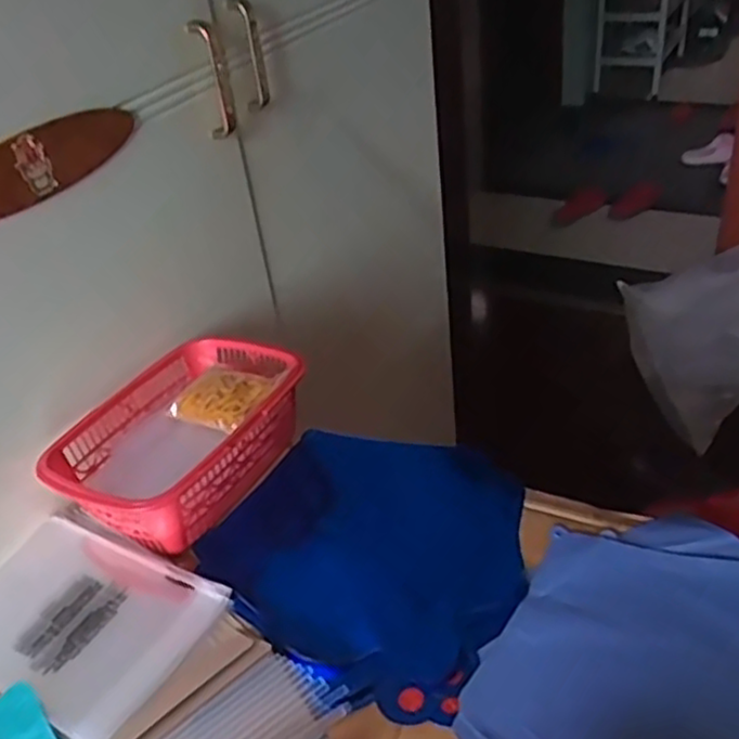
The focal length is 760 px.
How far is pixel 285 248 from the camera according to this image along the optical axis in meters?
1.43

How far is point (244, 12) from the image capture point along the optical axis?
0.73 m

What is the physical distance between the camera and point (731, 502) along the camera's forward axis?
92.3 cm

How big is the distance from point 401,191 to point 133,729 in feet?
3.72

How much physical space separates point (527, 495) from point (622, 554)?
9.2 cm

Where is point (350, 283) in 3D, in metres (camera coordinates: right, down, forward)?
(-0.037, -0.167, 1.474)

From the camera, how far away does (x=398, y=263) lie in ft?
4.78

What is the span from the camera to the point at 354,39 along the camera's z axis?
4.178 ft

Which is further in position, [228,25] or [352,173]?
[352,173]

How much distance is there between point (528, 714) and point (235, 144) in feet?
1.89

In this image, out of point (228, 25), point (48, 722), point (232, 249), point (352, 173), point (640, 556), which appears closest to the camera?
point (48, 722)

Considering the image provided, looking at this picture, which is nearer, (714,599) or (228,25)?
(714,599)

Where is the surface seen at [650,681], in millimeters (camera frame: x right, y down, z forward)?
(180, 199, 486)

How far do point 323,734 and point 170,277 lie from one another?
492 millimetres

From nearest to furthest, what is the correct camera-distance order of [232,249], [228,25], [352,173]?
[228,25] < [232,249] < [352,173]

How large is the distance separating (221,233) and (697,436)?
169.8 centimetres

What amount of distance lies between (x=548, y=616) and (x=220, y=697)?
0.23 m

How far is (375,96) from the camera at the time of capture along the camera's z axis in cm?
133.0

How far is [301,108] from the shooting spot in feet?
4.30

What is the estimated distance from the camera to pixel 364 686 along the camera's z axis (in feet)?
1.60

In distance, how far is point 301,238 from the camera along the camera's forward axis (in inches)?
55.81

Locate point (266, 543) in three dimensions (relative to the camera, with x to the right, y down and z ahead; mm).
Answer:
(-84, 142, 619)

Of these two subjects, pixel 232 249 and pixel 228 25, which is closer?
pixel 228 25
